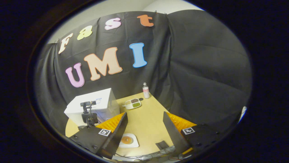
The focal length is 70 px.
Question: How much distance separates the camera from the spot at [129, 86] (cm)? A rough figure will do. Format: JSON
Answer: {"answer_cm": 82}

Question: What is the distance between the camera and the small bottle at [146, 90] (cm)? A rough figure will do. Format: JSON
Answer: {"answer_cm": 73}

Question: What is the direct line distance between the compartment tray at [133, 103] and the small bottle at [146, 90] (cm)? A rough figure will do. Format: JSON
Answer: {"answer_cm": 21}

